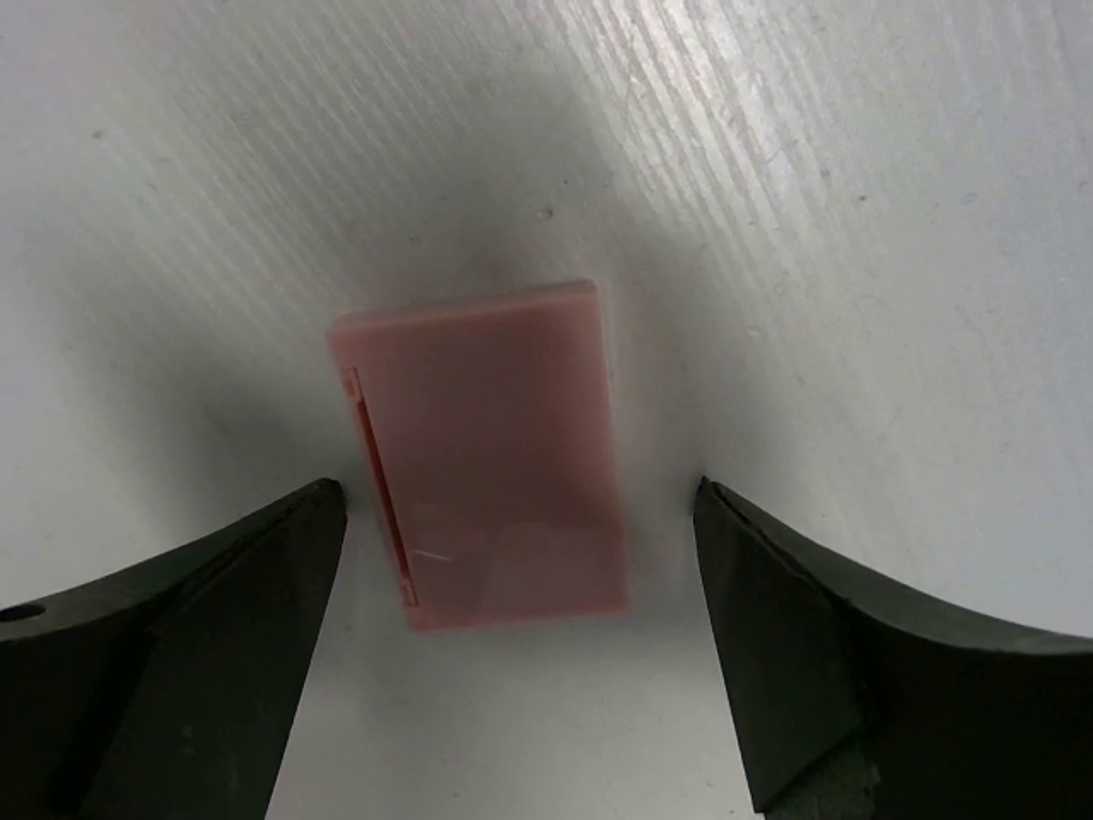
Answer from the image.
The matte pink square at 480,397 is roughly 5.0cm across.
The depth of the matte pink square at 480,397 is 13.0cm.
